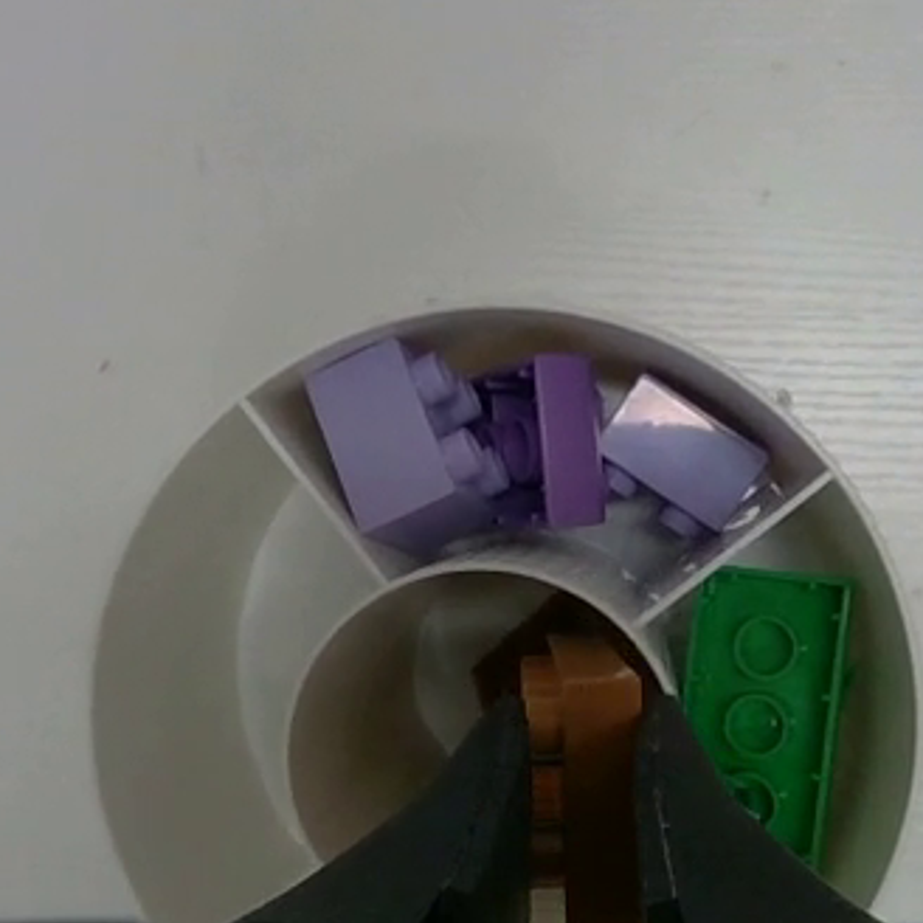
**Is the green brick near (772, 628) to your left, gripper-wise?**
no

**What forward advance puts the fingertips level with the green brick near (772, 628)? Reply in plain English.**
2.2 inches or so.

